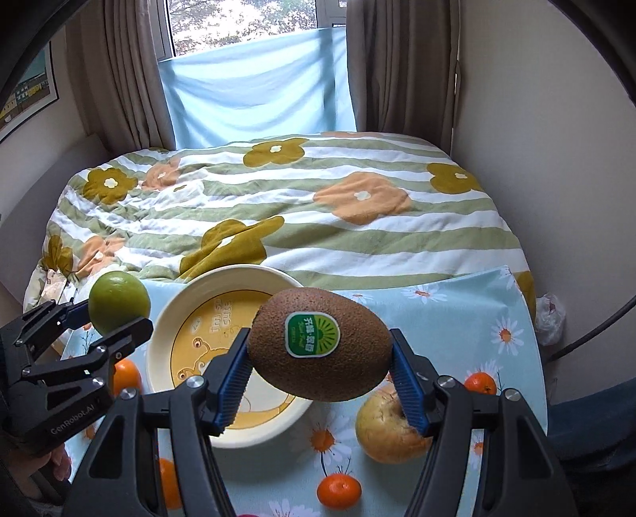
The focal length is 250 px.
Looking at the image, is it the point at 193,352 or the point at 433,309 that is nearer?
the point at 193,352

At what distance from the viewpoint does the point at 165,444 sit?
0.174 m

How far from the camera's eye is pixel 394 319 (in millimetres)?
259

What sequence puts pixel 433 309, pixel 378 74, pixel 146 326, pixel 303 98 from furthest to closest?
pixel 303 98
pixel 378 74
pixel 433 309
pixel 146 326

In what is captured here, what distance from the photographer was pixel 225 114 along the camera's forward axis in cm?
114.0

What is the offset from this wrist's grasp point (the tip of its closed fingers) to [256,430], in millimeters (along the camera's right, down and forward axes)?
(-56, 102, 46)

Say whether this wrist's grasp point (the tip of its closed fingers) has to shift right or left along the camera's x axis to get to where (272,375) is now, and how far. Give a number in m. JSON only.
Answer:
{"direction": "left", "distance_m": 0.020}

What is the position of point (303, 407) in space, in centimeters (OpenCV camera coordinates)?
(-1.3, 10.9, 17.6)

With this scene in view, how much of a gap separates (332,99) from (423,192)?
2.867 ft

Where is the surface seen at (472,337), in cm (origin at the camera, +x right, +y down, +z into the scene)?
(17.7, 7.5, 23.4)

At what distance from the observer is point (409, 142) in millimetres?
962

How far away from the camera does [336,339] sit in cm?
8.9

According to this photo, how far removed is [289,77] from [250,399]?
56.31 inches

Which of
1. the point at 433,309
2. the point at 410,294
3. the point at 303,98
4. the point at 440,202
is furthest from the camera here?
the point at 303,98

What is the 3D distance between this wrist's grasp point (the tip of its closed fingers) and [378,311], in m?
0.154

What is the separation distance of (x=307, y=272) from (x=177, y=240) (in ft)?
1.427

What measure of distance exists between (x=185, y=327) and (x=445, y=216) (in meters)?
0.661

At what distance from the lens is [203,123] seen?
116.3 centimetres

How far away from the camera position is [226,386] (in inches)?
2.81

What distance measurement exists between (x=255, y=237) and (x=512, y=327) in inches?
21.87

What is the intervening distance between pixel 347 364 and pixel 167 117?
1653 millimetres

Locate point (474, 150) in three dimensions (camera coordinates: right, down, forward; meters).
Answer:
(0.721, -0.561, 0.859)

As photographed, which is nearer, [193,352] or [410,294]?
[193,352]

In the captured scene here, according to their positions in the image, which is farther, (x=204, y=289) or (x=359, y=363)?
(x=204, y=289)

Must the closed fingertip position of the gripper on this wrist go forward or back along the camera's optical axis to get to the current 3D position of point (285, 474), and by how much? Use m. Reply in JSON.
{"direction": "forward", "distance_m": 0.035}

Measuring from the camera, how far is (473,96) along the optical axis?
0.726 m

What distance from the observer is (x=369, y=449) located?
142mm
